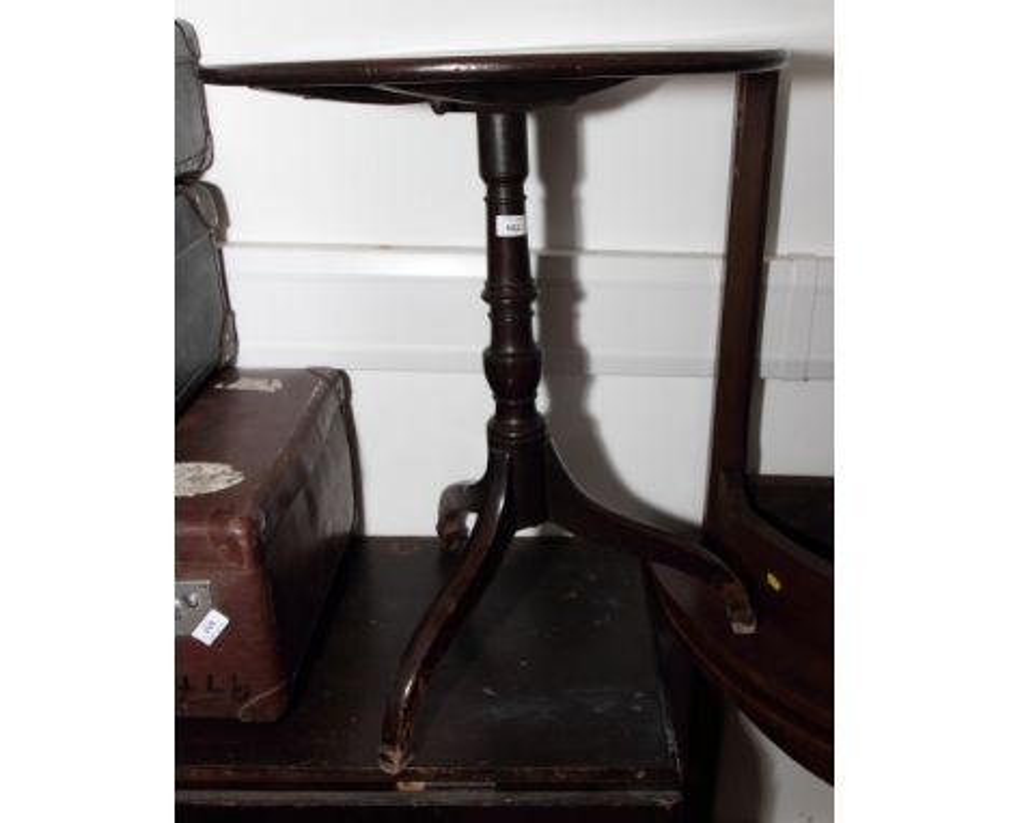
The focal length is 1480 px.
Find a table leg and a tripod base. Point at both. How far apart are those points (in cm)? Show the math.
Table leg: at (503, 429), depth ≈ 157.6 cm
Tripod base: at (492, 535), depth ≈ 156.0 cm
Difference in the image plane ≈ 11.1 cm
Depth difference = 157.6 - 156.0 = 1.6 cm
Straight-line distance = sqrt(difference in the image plane^2 + depth difference^2) = sqrt(11.1^2 + 1.6^2) = 11.2 cm
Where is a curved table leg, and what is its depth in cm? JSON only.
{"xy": [449, 615], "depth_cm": 151.3}
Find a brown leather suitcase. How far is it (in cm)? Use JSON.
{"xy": [257, 533], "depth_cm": 147.3}
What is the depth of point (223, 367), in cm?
183.9
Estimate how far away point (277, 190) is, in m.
1.807
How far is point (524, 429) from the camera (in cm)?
157.4
